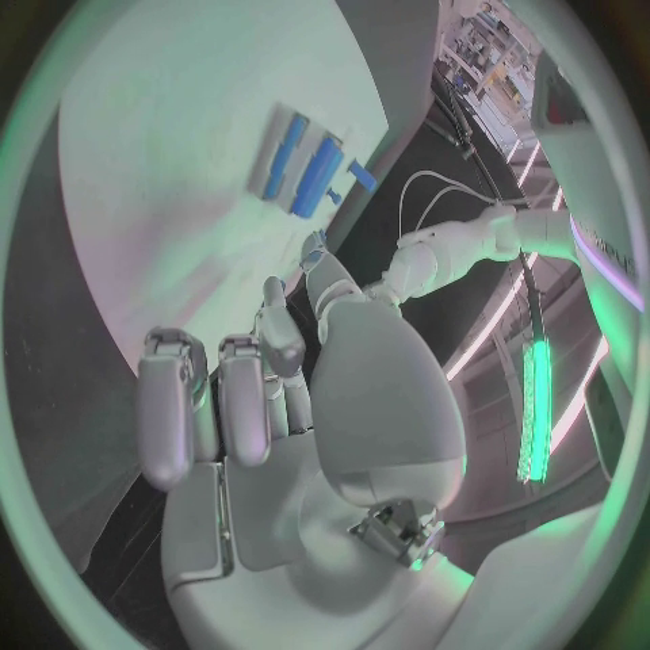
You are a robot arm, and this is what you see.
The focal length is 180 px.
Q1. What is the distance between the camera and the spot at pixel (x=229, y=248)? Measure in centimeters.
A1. About 14.2 cm.

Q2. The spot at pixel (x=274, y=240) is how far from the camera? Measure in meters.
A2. Roughly 0.208 m.

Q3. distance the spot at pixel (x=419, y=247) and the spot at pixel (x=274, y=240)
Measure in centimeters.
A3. Roughly 30.3 cm in a straight line.

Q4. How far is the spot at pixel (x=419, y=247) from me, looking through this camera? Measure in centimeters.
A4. Somewhere near 34.2 cm.

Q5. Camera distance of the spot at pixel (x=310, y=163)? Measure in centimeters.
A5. I'd estimate 12.5 cm.

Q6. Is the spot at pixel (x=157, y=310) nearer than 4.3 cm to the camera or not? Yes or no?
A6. no

